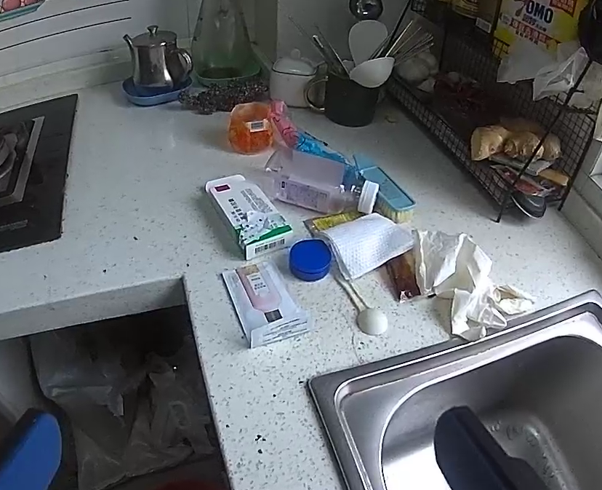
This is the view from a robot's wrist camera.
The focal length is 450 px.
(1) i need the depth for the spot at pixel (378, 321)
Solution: about 37.7 centimeters
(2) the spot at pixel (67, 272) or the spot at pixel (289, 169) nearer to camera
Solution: the spot at pixel (67, 272)
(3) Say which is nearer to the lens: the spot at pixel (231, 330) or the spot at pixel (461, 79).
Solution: the spot at pixel (231, 330)
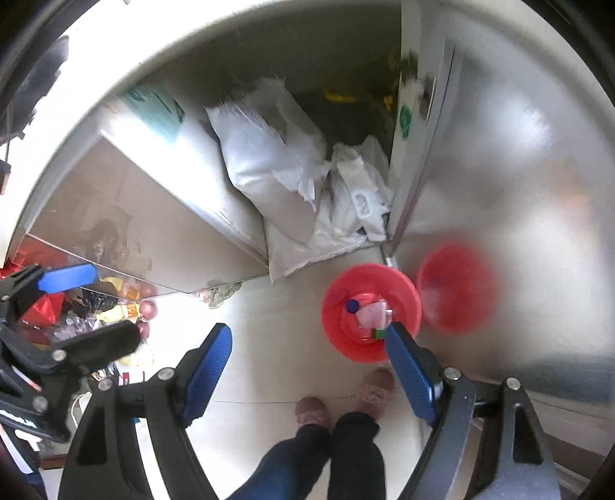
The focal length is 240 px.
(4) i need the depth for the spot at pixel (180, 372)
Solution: about 7.3 centimeters
